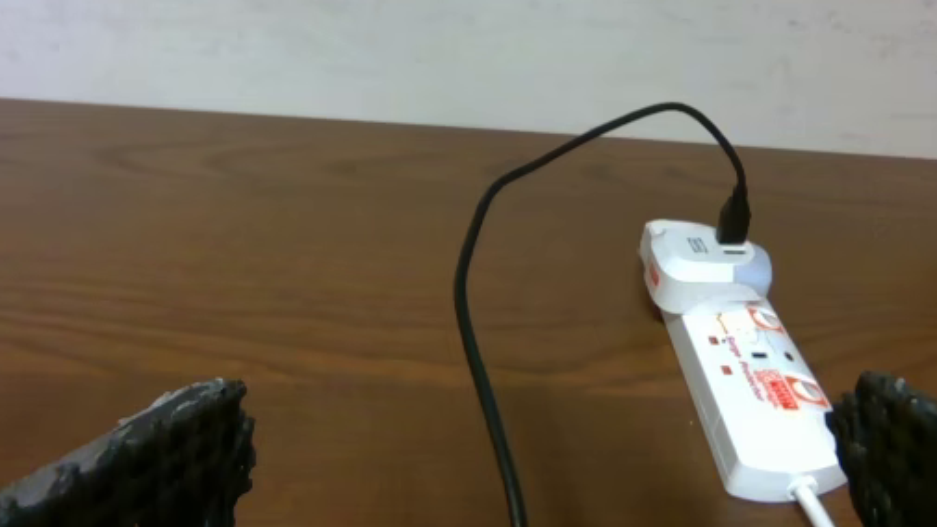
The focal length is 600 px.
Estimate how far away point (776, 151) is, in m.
0.643
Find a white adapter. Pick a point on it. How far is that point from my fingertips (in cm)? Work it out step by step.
Where the fingertips would meet: at (527, 437), depth ≈ 9.5 cm
White adapter: at (763, 403), depth ≈ 30.1 cm
Forward = object depth - fingertip depth = 30.1 - 9.5 = 20.6 cm
Right of the fingertips ≈ 11.8 cm
Down from the fingertips ≈ 5.9 cm
Total distance = sqrt(forward^2 + right^2 + down^2) = sqrt(20.6^2 + 11.8^2 + 5.9^2) = 24.5 cm
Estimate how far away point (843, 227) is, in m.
0.505
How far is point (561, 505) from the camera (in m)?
0.268
